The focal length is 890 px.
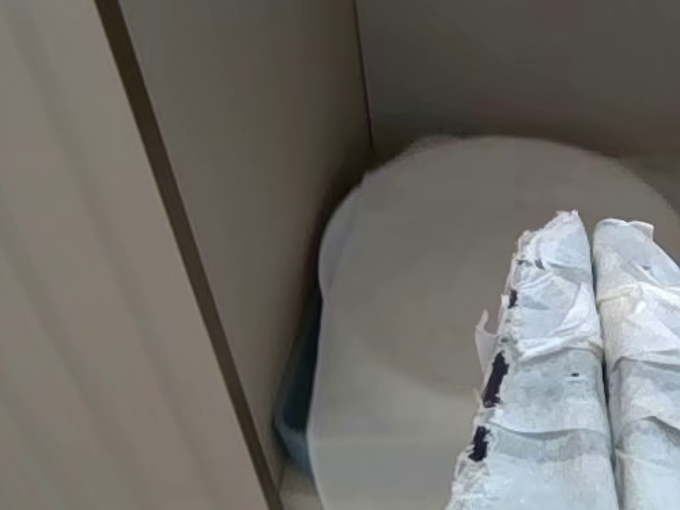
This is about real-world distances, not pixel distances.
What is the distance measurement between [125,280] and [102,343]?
0.156 ft

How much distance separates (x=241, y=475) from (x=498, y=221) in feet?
0.79

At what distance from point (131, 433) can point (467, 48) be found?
1.301 feet

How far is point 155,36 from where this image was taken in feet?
1.20

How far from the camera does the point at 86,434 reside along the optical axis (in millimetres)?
497

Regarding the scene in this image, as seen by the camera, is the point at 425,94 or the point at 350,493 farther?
the point at 425,94

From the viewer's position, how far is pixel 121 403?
0.47 m

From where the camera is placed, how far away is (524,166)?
639 millimetres

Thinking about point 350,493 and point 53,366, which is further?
point 350,493

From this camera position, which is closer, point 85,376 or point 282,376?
point 85,376

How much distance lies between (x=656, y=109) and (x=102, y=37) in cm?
49.7

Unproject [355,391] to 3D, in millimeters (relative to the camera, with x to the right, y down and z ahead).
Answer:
(12, 79, 517)

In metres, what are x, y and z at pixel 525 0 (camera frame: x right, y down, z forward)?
(0.143, -0.194, 0.667)

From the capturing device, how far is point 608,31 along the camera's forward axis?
0.67 metres

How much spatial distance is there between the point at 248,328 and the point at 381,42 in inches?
12.86

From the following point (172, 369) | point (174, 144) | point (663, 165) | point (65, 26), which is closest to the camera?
point (65, 26)

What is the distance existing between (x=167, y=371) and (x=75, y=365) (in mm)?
46

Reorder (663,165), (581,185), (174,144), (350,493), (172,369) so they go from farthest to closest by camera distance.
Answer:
(663,165), (581,185), (350,493), (172,369), (174,144)

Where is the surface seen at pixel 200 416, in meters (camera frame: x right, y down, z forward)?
(-0.068, 0.083, 0.469)

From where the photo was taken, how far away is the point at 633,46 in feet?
2.19

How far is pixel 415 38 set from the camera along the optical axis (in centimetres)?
71.1

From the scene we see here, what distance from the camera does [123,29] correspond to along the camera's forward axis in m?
0.34

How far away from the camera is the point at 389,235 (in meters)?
0.60
